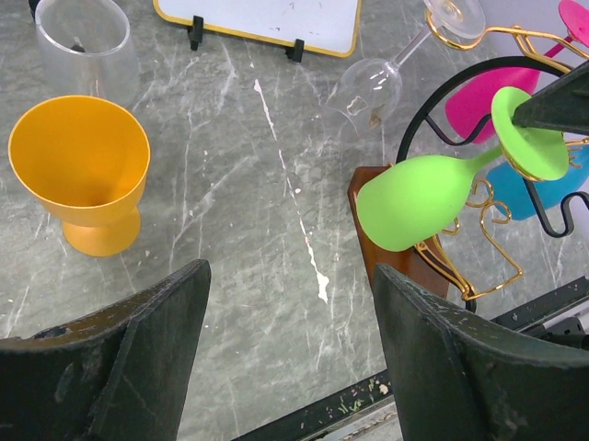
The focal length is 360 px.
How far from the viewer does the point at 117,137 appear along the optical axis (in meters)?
0.280

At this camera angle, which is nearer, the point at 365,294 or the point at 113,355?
the point at 113,355

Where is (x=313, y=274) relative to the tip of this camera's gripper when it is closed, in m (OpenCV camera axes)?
(0.024, 0.046, 0.308)

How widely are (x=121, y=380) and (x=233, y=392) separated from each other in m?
0.343

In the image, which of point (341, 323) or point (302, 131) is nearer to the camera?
point (341, 323)

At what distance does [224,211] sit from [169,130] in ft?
0.399

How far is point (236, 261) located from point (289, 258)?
68mm

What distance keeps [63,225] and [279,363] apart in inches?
10.69

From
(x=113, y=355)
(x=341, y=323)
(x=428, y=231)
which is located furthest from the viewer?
(x=341, y=323)

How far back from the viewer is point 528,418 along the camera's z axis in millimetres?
51

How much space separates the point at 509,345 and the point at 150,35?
536mm

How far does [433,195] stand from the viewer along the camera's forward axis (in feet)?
1.005

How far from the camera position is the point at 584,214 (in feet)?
2.417

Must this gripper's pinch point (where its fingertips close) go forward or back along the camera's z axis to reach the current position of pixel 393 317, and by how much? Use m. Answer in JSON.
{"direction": "back", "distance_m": 0.043}

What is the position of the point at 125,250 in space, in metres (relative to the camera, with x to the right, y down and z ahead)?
(-0.178, 0.029, 0.381)

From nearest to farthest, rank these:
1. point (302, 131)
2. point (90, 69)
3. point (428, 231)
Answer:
point (90, 69), point (428, 231), point (302, 131)

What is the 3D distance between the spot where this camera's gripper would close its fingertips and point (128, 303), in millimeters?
70

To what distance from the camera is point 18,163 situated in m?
0.227

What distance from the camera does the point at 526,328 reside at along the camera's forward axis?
57.7 centimetres

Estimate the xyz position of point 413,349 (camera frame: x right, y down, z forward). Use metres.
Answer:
(0.029, 0.031, 0.088)

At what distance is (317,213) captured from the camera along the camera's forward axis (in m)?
0.486

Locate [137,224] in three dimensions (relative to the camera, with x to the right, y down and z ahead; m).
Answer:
(-0.170, 0.002, 0.391)

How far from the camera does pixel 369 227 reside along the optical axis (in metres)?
0.367

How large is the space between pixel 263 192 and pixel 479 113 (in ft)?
0.985

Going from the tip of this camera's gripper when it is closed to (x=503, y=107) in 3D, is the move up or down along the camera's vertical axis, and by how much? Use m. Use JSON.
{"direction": "up", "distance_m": 0.098}

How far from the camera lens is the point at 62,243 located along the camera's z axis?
36.1cm

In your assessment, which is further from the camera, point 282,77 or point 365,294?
point 282,77
